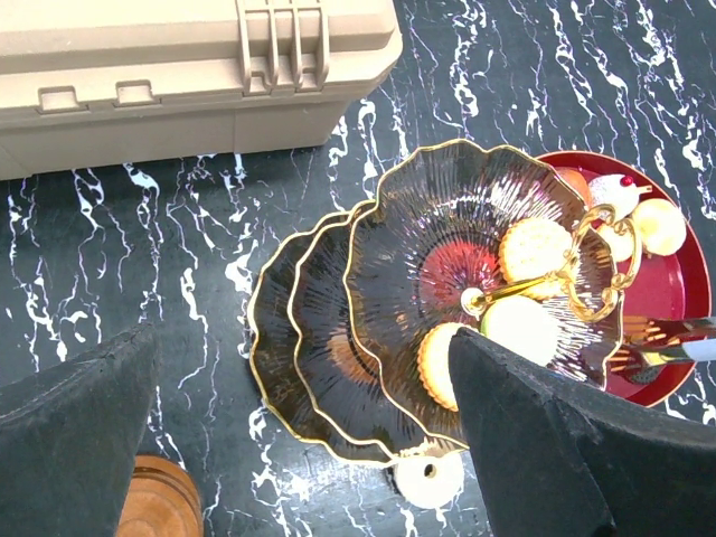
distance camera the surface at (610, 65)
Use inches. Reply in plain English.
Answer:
The depth of the surface at (610, 65) is 26.4 inches.
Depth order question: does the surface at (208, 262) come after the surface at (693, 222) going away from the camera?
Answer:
nope
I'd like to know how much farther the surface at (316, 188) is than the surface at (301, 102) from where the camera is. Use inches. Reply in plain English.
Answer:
The extra depth of the surface at (316, 188) over the surface at (301, 102) is 4.9 inches.
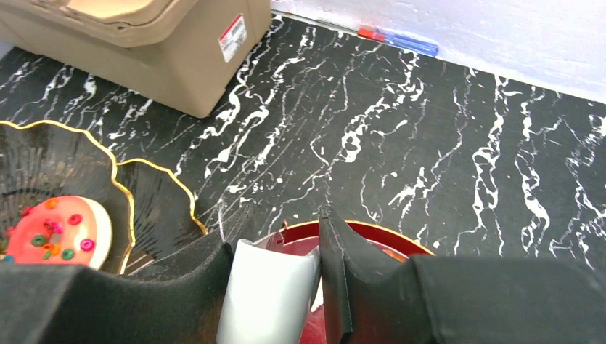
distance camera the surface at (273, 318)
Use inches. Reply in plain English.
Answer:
The depth of the surface at (273, 318) is 3.6 inches.
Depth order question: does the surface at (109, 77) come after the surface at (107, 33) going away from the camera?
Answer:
yep
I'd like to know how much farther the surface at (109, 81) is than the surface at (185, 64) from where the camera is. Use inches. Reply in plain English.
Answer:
The extra depth of the surface at (109, 81) over the surface at (185, 64) is 5.1 inches.
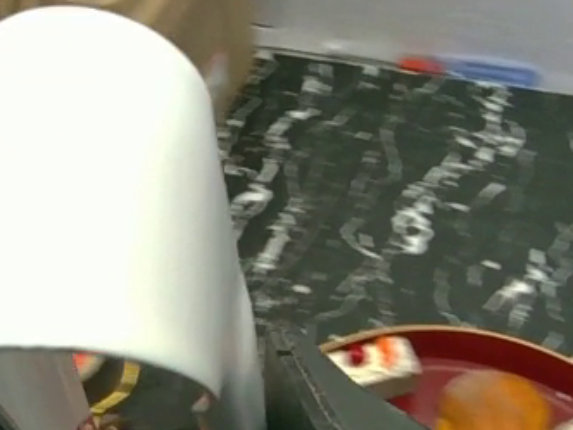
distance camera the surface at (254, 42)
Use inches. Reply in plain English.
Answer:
The depth of the surface at (254, 42) is 27.6 inches.
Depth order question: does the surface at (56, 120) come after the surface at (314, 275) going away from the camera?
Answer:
nope
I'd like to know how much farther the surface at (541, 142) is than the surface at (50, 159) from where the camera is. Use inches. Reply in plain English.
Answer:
The extra depth of the surface at (541, 142) over the surface at (50, 159) is 21.0 inches.
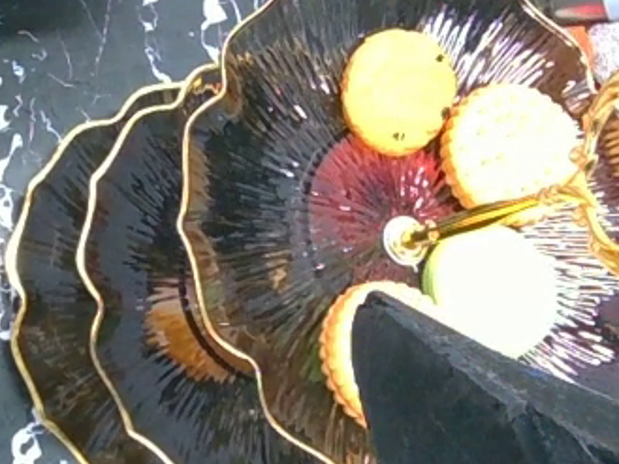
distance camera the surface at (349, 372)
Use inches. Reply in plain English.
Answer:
The depth of the surface at (349, 372) is 9.7 inches.
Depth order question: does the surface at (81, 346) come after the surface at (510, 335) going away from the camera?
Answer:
yep
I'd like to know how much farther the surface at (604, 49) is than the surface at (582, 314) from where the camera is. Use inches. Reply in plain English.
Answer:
The extra depth of the surface at (604, 49) over the surface at (582, 314) is 12.4 inches.
